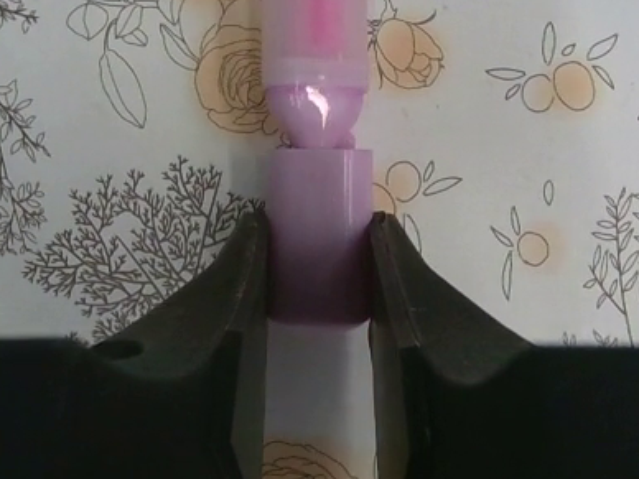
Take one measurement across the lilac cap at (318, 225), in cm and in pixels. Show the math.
Real size ~ 3.7 cm
Opposite edges: (318, 147), (318, 325)
Apparent size = 325 - 147 = 178 px
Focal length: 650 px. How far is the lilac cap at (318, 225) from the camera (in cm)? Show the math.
Distance from the camera = focal length * real size / apparent size = 650 * 3.7 / 178 = 13.5 cm
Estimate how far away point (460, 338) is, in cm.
7.9
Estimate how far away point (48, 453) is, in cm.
3.8
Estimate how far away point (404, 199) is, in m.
0.159
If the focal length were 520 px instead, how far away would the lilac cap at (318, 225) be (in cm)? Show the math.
Distance from the camera = focal length * real size / apparent size = 520 * 3.7 / 178 = 10.8 cm
